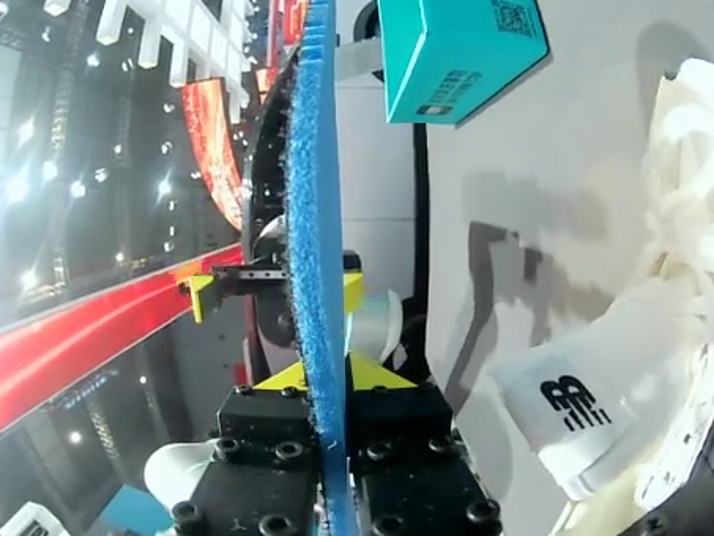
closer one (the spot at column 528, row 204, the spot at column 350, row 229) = the spot at column 528, row 204
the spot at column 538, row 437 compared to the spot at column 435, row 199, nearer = the spot at column 538, row 437
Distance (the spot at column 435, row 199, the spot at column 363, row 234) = 178.9 centimetres
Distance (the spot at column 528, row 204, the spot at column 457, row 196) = 29.6 centimetres
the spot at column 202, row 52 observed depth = 525.9 centimetres
